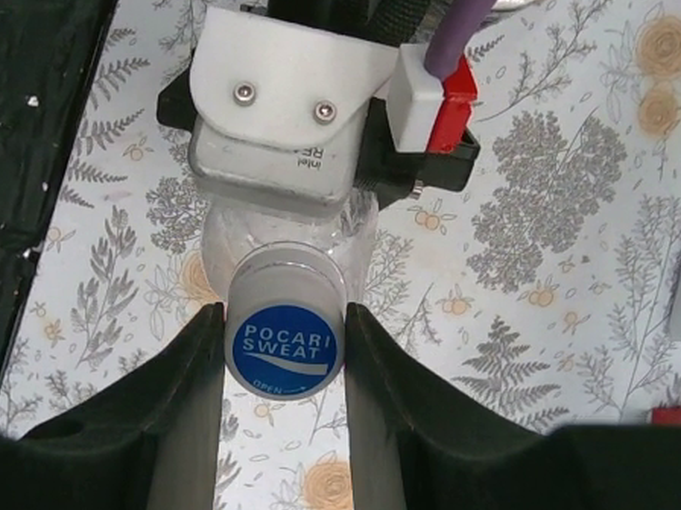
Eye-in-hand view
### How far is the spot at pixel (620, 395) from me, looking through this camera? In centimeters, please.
43.8 cm

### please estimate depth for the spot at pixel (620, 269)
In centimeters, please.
42.0 cm

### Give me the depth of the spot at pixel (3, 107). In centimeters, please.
34.7 cm

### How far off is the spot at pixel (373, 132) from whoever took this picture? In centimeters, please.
15.1 cm

